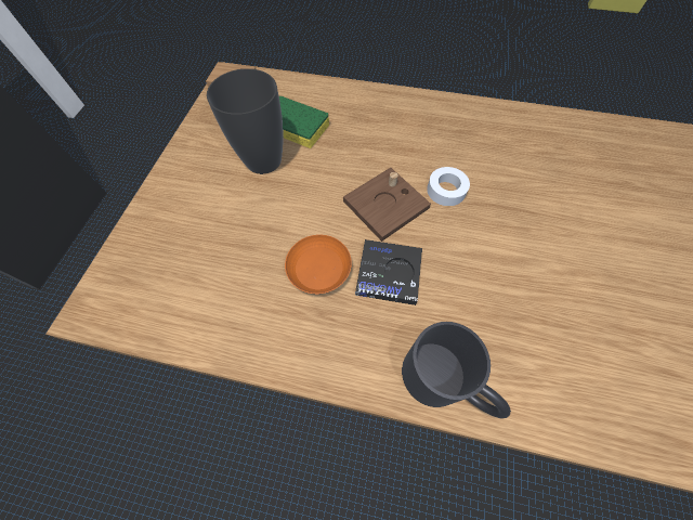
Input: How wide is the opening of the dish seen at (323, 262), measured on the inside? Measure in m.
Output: Around 0.082 metres
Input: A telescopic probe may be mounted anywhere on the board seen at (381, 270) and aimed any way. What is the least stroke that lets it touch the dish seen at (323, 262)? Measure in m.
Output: Around 0.011 metres
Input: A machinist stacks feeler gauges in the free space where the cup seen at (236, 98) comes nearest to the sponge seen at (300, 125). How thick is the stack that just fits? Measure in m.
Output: Around 0.021 metres
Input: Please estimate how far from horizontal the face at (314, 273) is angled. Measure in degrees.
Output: Around 0°
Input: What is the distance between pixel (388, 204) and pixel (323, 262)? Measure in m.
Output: Around 0.127 metres
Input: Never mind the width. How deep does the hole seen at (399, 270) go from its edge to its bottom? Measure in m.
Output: Around 0.006 metres
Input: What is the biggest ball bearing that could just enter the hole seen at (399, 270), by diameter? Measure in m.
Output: Around 0.037 metres
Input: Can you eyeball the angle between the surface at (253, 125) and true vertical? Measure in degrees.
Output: Around 2°
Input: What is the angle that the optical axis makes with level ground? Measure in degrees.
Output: Around 62°
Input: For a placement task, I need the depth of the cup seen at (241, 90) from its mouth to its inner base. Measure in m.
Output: Around 0.117 metres
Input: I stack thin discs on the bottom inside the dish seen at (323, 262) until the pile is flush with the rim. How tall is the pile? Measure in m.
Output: Around 0.014 metres
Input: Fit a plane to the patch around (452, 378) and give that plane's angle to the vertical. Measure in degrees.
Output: Around 90°
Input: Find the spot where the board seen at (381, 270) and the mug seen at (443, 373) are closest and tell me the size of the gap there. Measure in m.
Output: Around 0.046 metres
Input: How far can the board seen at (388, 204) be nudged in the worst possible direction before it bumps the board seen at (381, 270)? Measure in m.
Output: Around 0.009 metres
